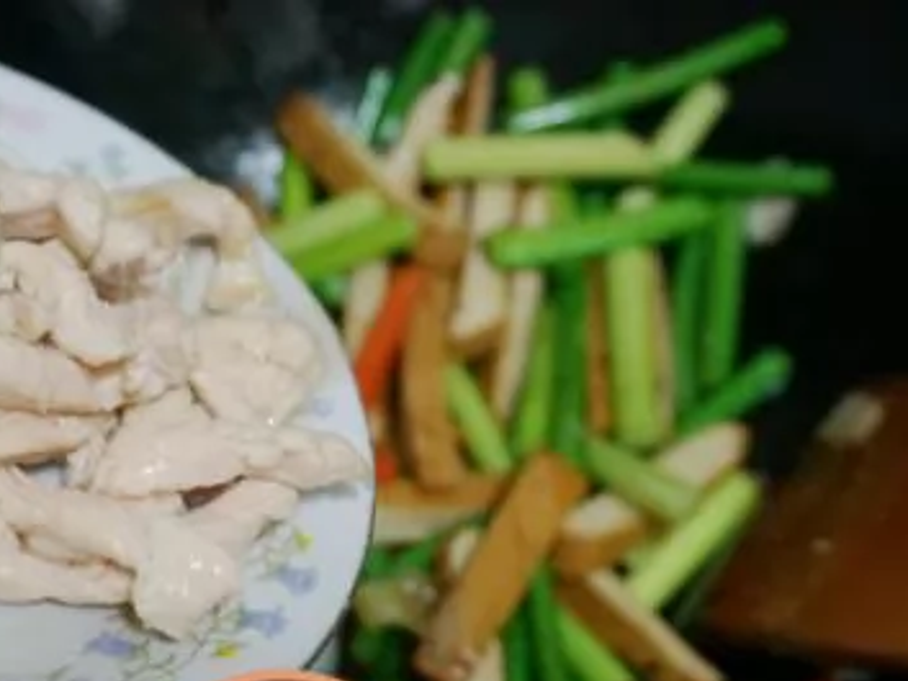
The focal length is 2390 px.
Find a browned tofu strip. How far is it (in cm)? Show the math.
Location: (500, 569)
Opposite edges: (433, 679), (562, 461)
Span in the image = √((562 − 433)² + (679 − 461)²) = 253 px
Actual span ≈ 5.2 cm
Depth = focal length × actual span ÷ span in the image = 2390 × 5.2 ÷ 253 = 49.1 cm
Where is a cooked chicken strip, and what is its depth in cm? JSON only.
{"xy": [122, 543], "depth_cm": 38.1}
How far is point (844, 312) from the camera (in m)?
0.57
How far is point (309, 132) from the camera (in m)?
0.54
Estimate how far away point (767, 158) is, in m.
0.58
